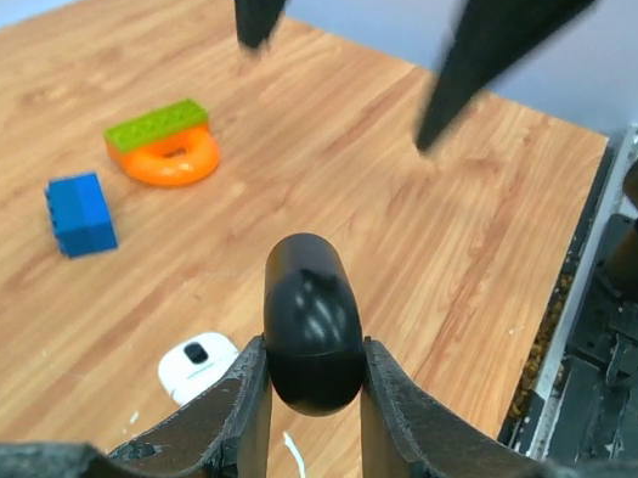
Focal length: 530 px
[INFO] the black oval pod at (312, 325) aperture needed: 2.4 cm.
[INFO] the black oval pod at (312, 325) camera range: 13.0 cm.
